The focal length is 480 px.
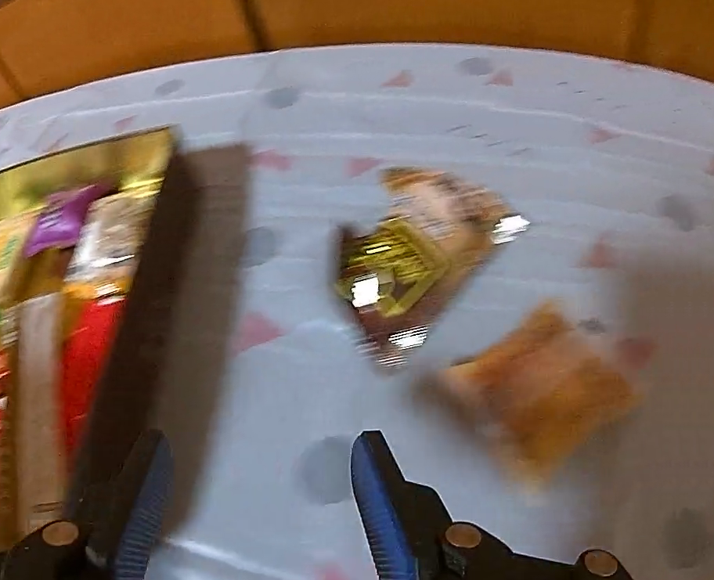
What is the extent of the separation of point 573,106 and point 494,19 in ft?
0.413

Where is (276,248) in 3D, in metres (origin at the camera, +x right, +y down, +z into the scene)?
(-0.047, -0.025, 0.284)

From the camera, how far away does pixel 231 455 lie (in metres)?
0.214

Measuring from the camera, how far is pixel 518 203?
283 mm

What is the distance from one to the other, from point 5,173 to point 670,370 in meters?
0.468

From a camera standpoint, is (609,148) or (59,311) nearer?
(59,311)

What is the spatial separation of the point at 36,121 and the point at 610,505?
2.042ft

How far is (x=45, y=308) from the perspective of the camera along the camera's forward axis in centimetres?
23.9

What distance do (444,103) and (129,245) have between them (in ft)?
0.813

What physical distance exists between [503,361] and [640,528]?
0.105m

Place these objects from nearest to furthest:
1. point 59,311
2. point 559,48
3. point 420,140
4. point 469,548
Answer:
1. point 469,548
2. point 59,311
3. point 420,140
4. point 559,48

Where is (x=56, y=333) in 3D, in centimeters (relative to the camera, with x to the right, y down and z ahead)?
(-16.9, 2.3, 23.5)

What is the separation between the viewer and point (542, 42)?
39.6cm

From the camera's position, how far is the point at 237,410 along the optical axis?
0.746 ft

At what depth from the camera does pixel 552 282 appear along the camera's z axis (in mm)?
250

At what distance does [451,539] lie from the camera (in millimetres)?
72

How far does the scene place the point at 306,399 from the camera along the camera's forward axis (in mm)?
228

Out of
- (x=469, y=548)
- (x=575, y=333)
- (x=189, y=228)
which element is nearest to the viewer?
(x=469, y=548)

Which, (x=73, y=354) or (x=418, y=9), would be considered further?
(x=418, y=9)

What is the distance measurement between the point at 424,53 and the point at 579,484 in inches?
14.08

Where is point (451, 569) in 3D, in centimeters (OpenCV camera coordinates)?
(1.7, 4.4, 6.8)

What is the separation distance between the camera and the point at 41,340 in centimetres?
22.5

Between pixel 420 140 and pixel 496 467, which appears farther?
pixel 420 140
